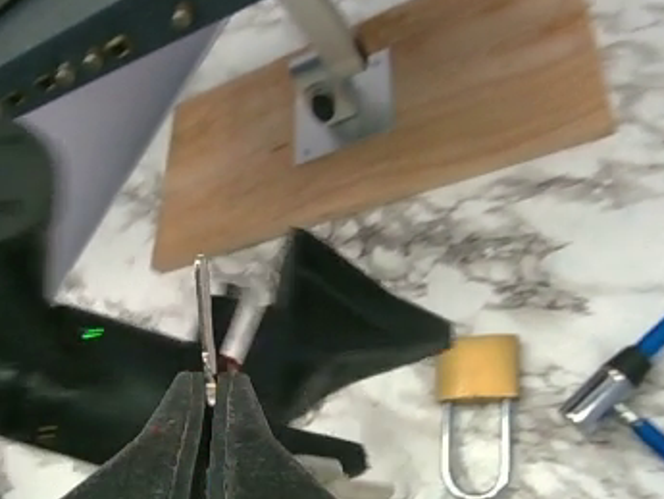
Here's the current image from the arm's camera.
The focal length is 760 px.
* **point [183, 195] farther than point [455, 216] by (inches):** 6.6
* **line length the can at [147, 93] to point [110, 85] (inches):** Not in view.
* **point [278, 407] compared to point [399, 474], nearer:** point [278, 407]
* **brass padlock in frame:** Yes.
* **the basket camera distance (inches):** No basket in this image.
